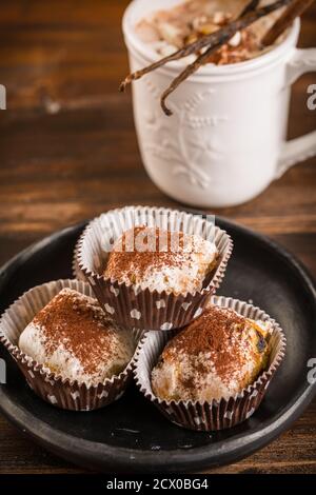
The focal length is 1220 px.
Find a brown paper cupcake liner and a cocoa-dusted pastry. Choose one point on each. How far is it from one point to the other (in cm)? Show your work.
Brown paper cupcake liner: pixel (134, 296), depth ≈ 53.3 cm
Cocoa-dusted pastry: pixel (212, 357), depth ≈ 52.4 cm
Offset in the image plane ≈ 4.2 cm
Depth offset = 53.3 - 52.4 = 0.9 cm
Straight-line distance = √(offset in the image plane² + depth offset²) = √(4.2² + 0.9²) = 4.3 cm
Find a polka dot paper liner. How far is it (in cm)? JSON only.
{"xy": [213, 408], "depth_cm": 51.2}
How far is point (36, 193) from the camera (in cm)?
70.6
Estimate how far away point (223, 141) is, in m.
0.65
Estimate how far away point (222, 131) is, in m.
0.64
